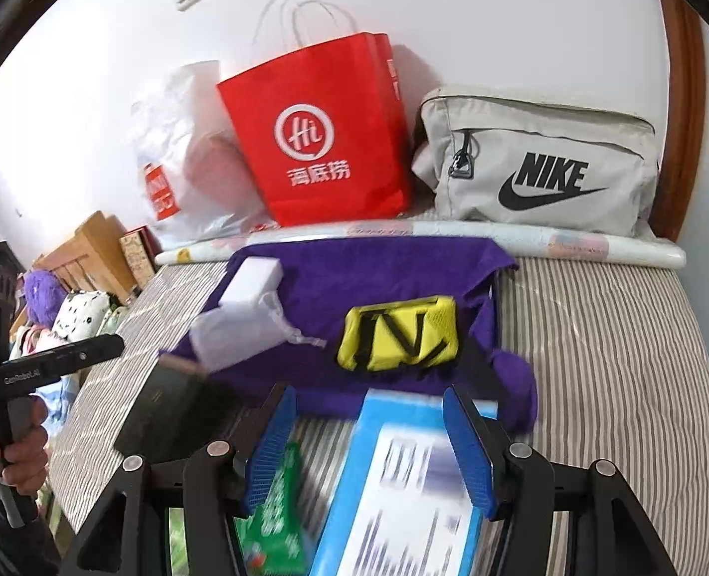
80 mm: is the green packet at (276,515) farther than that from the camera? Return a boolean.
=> true
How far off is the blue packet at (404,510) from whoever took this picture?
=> 135 mm
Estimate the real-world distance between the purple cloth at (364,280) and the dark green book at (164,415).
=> 259 mm
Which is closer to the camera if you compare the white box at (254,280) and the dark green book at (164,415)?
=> the dark green book
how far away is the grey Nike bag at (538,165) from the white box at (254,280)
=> 366 mm
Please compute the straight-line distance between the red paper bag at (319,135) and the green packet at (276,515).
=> 420 mm
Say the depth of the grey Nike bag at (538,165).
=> 289 mm
